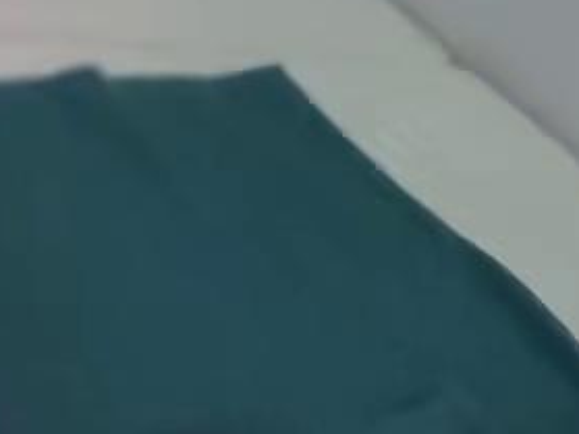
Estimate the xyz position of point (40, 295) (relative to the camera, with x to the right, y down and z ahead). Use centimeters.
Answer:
(-8.9, 2.8, 46.3)

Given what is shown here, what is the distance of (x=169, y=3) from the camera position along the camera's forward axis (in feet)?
2.531

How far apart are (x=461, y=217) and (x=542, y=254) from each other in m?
0.058

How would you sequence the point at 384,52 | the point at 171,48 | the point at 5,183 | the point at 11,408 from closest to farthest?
the point at 11,408, the point at 5,183, the point at 171,48, the point at 384,52

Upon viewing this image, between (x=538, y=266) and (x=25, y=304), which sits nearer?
(x=25, y=304)

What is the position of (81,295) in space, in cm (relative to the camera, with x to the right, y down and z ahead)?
(-7.6, 2.9, 47.6)

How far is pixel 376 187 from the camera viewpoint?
69.7 centimetres

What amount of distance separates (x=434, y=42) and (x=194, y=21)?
29.6 cm

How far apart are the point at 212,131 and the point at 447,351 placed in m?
0.167

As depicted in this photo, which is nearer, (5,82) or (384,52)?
(5,82)

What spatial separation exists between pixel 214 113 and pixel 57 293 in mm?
218

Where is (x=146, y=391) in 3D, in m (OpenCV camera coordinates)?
(-0.050, 0.061, 0.449)

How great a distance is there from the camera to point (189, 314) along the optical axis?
50.3 centimetres

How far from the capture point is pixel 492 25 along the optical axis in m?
0.987

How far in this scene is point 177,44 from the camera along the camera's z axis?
727 millimetres

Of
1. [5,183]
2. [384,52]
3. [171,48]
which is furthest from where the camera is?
[384,52]

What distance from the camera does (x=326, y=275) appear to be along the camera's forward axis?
585 millimetres

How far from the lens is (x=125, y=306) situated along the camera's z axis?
484 mm

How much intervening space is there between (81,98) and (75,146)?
4.9 centimetres

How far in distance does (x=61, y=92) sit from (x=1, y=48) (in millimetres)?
39

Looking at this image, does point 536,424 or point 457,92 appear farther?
point 457,92

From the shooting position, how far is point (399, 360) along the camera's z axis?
0.557 metres

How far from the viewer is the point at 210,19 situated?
0.784 metres
